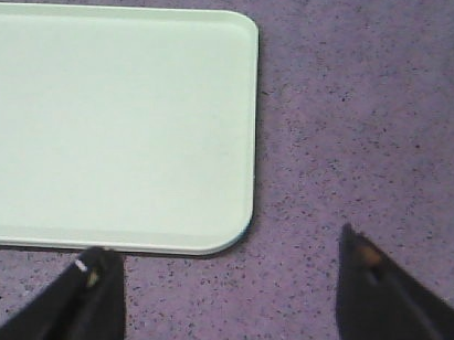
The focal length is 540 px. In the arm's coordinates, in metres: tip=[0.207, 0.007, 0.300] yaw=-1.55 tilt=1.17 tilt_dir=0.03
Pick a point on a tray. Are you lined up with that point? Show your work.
Tray: pixel (29, 124)
Spot straight below the gripper: below the picture
Error right in the picture ≈ -0.153 m
Error up in the picture ≈ 0.244 m
Picture right, in the arm's axes = (cos(yaw), sin(yaw)) = (cos(-1.55), sin(-1.55)) = (0.021, -1.000)
Picture up, in the arm's axes = (-sin(yaw), cos(yaw)) = (1.000, 0.021)
Move = error right × picture right + error up × picture up = -0.153 × (0.021, -1.000) + 0.244 × (1.000, 0.021) = (0.241, 0.158) m
New position = tip + move = (0.207, 0.007) + (0.241, 0.158) = (0.448, 0.165) m
Length of the move = √(0.241² + 0.158²) = 0.288 m
Lined up (within 0.02 m)? 0.288 ≥ 0.02, so no
